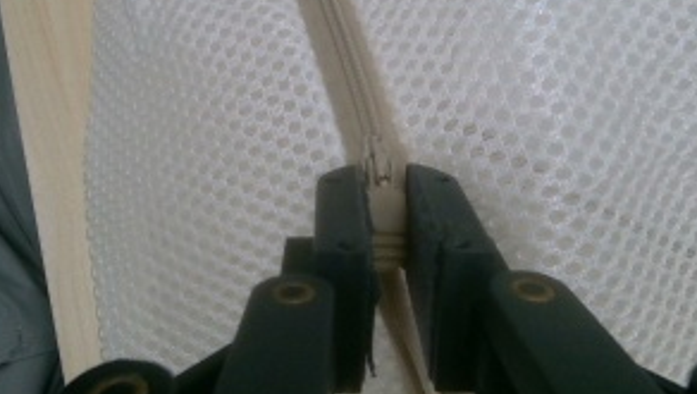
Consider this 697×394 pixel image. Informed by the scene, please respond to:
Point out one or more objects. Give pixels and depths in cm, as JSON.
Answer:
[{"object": "zipper tape", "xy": [321, 20], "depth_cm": 13.6}]

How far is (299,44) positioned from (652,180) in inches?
3.37

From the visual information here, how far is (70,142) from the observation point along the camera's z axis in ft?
0.553

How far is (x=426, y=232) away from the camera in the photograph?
0.086 metres

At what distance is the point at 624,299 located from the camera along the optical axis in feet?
0.378

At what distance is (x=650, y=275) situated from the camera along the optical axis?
11.8cm

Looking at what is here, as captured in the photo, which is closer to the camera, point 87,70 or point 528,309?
point 528,309

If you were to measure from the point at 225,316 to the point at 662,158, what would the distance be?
96 millimetres

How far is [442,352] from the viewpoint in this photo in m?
0.080

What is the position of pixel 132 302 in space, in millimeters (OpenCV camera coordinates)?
(-53, 26, 126)

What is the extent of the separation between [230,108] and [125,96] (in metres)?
0.039

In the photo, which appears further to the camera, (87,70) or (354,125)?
(87,70)

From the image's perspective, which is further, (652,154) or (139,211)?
(139,211)

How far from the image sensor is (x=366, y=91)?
127 mm

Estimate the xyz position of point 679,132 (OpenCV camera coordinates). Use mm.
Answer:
(66, -13, 104)

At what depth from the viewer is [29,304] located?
212 mm

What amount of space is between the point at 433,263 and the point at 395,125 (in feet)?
0.165

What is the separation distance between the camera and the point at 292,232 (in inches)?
4.25
